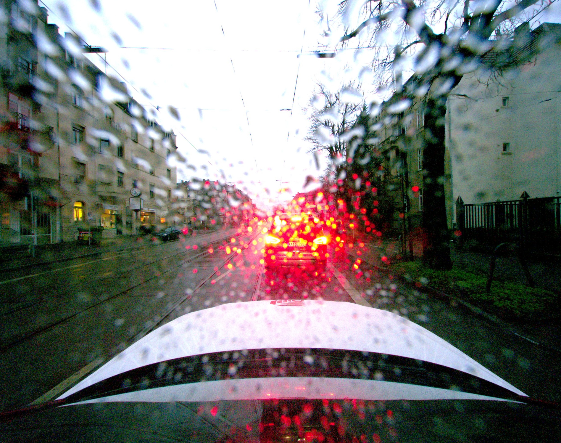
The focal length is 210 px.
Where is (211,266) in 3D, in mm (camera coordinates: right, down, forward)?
(-2479, 1565, 7172)

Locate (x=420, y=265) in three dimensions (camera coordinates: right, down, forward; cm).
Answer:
(383, 125, 591)

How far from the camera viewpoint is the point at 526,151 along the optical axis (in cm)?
1690

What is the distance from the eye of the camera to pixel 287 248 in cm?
561

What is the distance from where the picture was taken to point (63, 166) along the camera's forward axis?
696 inches

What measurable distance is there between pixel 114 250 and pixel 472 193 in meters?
27.7

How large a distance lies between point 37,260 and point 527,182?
32.3 meters

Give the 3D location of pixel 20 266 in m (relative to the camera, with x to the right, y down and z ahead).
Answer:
(-10.75, 1.86, 8.54)

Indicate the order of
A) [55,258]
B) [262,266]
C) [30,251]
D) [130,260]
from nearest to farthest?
[262,266] < [130,260] < [55,258] < [30,251]

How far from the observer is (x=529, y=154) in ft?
54.7

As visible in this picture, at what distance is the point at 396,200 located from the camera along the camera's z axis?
2180cm

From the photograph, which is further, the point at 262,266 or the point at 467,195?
the point at 467,195

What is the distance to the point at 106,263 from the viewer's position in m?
8.68

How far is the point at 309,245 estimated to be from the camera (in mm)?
5691

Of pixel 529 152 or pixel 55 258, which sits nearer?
pixel 55 258

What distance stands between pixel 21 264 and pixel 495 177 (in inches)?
1209

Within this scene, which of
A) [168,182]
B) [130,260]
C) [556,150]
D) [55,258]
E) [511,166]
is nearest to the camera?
[130,260]

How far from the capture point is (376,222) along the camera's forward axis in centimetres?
1680

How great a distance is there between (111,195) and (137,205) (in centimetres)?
397

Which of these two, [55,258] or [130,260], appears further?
[55,258]

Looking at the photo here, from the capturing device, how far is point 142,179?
93.0ft

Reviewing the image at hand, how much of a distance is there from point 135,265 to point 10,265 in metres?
5.62

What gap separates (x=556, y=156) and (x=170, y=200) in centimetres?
4451
